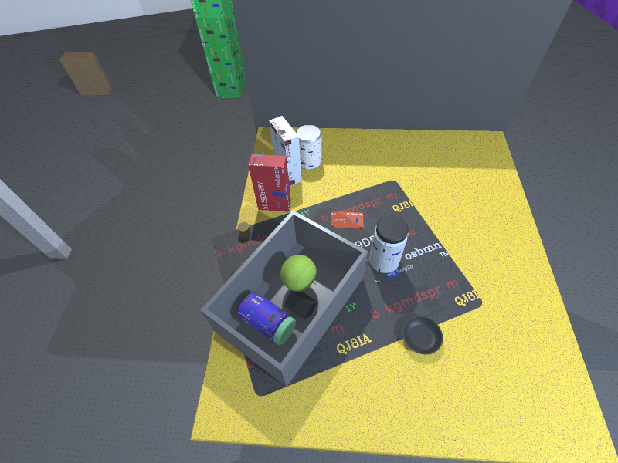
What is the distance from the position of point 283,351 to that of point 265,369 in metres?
0.06

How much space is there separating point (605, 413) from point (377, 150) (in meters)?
1.35

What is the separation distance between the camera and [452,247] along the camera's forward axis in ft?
3.06

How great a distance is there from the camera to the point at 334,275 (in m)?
0.89

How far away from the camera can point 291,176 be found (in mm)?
1040

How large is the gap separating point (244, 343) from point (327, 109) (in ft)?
2.51

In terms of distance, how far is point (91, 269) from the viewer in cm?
186.6

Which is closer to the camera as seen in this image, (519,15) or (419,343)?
(419,343)

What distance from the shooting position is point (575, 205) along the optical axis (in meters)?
2.01

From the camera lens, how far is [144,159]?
7.595 ft

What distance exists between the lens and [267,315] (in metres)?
0.77

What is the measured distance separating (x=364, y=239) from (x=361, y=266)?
0.16 m

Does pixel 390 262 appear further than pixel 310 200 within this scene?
No

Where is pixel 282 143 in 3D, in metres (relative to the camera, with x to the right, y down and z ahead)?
(-0.068, -0.225, 0.959)

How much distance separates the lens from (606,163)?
2.17m

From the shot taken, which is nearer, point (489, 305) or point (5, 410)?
point (489, 305)

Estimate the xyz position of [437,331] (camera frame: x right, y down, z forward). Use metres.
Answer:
(0.275, 0.214, 0.798)
